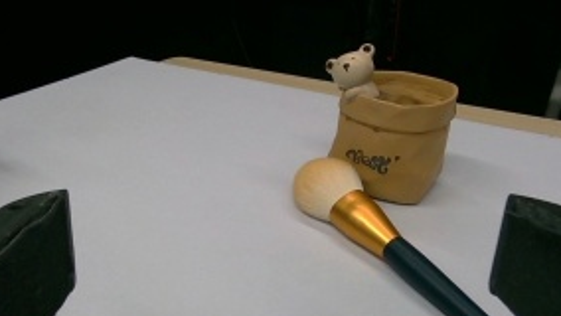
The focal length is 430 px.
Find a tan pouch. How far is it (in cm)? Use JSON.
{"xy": [398, 147], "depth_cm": 28.5}
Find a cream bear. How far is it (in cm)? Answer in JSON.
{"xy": [354, 68], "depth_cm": 28.4}
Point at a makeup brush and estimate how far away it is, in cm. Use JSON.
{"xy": [374, 232], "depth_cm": 25.6}
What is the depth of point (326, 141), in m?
0.398
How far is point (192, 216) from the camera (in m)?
0.312
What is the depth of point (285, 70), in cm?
153.7
